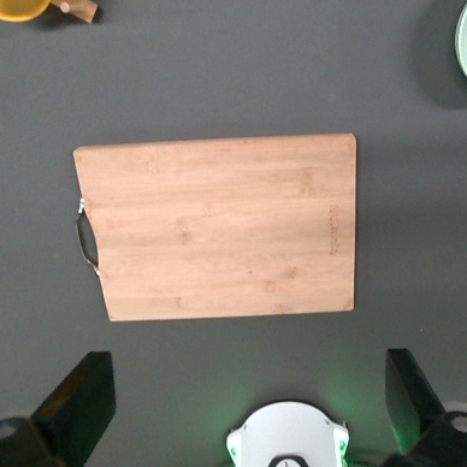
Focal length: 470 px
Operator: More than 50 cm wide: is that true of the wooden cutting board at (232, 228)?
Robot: No
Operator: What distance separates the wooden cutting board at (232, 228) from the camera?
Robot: 0.579 m
